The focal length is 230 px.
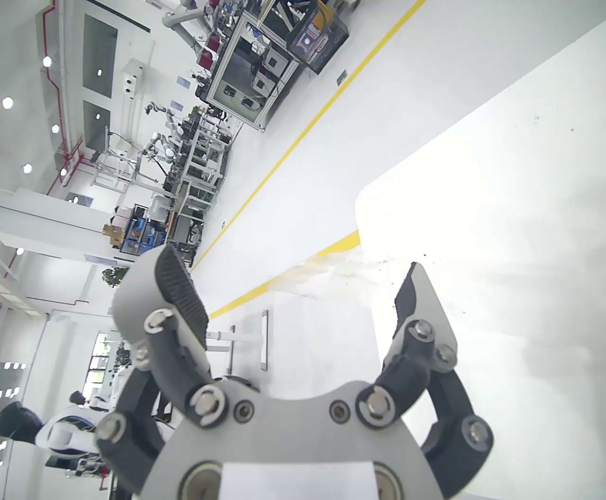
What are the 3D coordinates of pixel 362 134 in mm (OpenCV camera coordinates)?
(465, -796, 1508)

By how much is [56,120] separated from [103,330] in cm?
500.6

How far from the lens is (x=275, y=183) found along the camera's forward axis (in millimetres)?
2430

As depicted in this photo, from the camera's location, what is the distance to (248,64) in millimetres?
2783

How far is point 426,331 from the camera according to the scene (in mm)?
81

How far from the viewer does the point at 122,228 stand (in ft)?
15.035

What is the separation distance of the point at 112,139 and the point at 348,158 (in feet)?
21.342

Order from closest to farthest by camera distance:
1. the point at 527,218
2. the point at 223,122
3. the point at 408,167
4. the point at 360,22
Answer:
1. the point at 527,218
2. the point at 408,167
3. the point at 360,22
4. the point at 223,122

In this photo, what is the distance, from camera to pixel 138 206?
466.1 centimetres

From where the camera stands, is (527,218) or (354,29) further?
(354,29)

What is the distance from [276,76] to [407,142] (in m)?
2.222

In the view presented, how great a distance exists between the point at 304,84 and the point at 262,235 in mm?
1744

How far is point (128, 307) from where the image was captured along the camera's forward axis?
8.1cm

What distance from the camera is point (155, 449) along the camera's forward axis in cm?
6.3

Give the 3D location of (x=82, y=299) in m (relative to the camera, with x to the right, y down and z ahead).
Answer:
(-4.939, 1.105, 4.967)

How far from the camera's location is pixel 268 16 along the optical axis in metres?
2.104

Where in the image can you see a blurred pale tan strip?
[330, 272]

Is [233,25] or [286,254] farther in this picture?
[233,25]
